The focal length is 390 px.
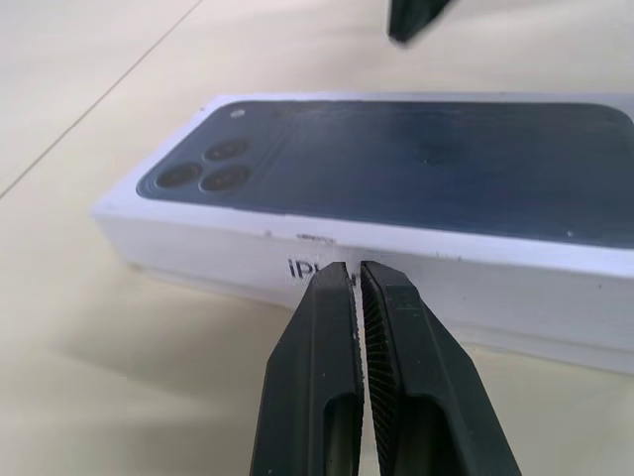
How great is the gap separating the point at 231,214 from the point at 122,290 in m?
0.072

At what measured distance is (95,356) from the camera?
13.9 centimetres

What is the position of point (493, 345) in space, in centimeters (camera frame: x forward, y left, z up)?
(11.3, -5.2, -3.1)

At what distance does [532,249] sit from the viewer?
9.0cm

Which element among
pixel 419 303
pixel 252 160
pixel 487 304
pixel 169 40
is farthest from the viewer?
pixel 169 40

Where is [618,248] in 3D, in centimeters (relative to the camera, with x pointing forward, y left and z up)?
(8.7, -6.8, -0.2)

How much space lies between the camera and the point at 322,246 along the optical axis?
10.2 centimetres

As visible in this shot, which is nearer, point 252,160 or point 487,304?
point 487,304

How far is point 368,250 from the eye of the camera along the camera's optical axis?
9.8 centimetres

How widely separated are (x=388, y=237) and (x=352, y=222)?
1.1 centimetres

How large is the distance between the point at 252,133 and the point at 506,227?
0.340 ft

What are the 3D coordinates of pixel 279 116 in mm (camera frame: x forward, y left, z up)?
(165, 16, 52)

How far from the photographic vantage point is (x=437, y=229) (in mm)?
98

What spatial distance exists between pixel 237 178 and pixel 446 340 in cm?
9.2

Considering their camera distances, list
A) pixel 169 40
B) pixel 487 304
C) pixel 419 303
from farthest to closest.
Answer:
1. pixel 169 40
2. pixel 487 304
3. pixel 419 303

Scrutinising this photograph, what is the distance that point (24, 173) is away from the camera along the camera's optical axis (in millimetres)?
236

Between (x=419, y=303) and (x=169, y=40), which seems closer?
(x=419, y=303)

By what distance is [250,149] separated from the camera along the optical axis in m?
0.148

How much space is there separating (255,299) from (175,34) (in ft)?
1.092

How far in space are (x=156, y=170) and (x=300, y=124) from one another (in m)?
0.059

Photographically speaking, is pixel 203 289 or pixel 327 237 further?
pixel 203 289

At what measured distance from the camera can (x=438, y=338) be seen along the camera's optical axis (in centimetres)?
6.7

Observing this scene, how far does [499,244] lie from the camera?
0.092 metres
